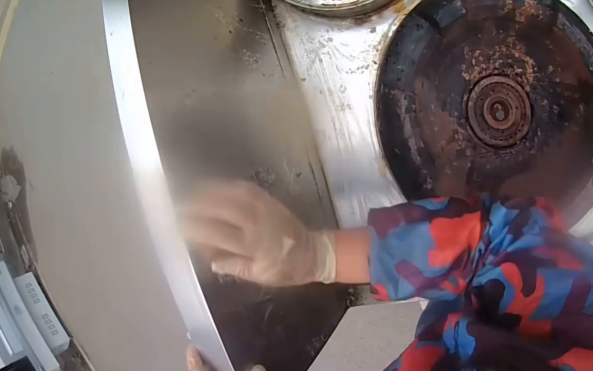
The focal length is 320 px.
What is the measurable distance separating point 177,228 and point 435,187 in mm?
347

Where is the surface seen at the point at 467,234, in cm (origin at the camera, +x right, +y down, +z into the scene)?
(16.8, 4.7, 28.0)

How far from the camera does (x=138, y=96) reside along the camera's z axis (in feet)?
0.896

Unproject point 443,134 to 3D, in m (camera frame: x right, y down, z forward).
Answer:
(0.245, -0.084, 0.489)

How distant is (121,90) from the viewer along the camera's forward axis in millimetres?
283

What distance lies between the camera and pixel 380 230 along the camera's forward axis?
0.334 meters

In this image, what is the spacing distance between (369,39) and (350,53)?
44 mm

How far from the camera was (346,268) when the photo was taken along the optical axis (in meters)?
0.331

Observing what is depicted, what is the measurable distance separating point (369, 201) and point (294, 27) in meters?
0.349

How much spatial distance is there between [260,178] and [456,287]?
0.246 metres

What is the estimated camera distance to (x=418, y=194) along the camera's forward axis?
1.433 feet

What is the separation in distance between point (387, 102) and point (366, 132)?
0.350 ft

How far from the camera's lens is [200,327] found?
294 mm

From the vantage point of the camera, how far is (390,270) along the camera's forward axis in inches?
12.03

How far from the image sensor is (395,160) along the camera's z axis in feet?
1.498

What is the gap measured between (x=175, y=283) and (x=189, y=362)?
94 millimetres

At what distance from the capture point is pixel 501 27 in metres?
0.387

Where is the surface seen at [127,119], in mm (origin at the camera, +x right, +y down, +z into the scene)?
(-168, -66, 283)
